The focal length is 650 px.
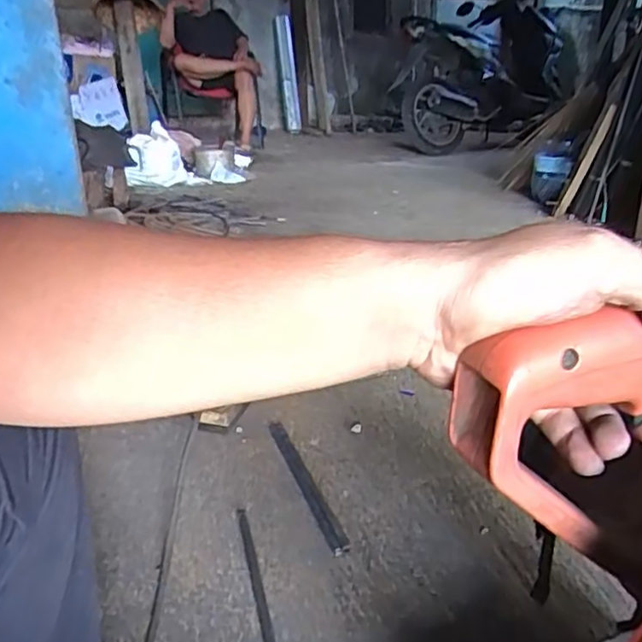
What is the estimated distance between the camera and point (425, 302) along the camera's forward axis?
0.25m

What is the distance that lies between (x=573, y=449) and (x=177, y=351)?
0.582ft

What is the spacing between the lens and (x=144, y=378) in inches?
11.10

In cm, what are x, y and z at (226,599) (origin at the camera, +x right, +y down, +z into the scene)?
(-11.0, 32.6, 74.7)

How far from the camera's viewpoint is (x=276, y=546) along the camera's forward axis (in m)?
0.82

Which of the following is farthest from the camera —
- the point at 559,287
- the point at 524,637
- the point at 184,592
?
the point at 184,592

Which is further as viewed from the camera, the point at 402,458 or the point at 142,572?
the point at 402,458

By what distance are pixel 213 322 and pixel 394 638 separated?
567 millimetres

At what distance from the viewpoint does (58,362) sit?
0.28 metres

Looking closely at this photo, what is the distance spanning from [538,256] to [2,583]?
34.7 centimetres

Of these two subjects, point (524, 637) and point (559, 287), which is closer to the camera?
point (559, 287)

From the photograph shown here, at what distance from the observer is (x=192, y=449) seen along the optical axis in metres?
1.02

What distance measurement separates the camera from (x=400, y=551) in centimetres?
80.8

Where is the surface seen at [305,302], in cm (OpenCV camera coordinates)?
(-0.6, -0.7, 26.1)

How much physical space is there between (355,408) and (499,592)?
417 mm

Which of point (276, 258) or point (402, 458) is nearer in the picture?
point (276, 258)

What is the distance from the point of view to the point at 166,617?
73.1 cm

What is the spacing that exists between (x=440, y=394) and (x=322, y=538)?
371mm

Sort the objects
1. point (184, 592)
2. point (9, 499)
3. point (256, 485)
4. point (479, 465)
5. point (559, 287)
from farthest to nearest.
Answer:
point (256, 485) > point (184, 592) > point (9, 499) > point (479, 465) > point (559, 287)

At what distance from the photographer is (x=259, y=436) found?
103.8 centimetres

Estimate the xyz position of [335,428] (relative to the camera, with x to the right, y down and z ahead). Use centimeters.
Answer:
(2.3, 17.4, 104.4)

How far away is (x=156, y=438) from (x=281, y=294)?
834 millimetres

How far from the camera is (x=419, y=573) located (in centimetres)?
77.7
